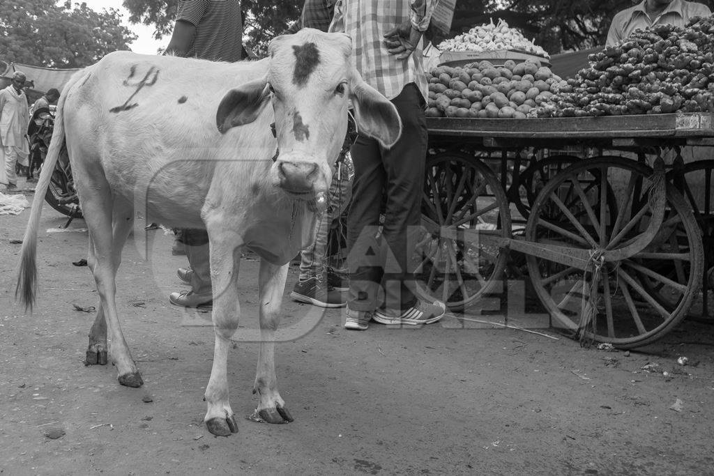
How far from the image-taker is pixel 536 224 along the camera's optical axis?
4.95 meters

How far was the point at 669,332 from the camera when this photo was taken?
15.1 ft

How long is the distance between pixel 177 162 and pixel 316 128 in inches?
38.4

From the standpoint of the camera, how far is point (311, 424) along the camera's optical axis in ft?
10.4

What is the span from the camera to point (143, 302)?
17.1 ft

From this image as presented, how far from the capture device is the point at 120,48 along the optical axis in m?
47.5

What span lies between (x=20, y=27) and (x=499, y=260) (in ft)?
145

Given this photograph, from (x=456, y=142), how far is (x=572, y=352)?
190 cm

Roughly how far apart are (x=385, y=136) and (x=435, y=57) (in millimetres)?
3692

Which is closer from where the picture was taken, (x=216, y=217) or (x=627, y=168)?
(x=216, y=217)

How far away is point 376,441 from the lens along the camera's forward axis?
9.97 ft

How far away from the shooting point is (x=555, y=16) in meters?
12.1

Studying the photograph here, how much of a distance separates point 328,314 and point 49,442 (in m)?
2.61

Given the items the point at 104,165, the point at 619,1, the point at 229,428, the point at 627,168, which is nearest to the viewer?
the point at 229,428

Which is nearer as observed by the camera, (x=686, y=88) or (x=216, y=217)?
(x=216, y=217)

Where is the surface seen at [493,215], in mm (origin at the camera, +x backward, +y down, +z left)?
(-10023, -328, -2004)

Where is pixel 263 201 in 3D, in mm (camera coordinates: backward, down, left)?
(-2982, -162, 407)

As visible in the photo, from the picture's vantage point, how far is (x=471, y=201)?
17.6 feet

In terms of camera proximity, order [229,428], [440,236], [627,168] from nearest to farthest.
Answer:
[229,428]
[627,168]
[440,236]

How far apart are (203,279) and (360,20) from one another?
218 centimetres

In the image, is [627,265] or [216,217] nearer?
[216,217]

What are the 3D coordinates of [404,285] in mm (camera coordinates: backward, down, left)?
(-5039, 350, -353)

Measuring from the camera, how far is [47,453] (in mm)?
2770
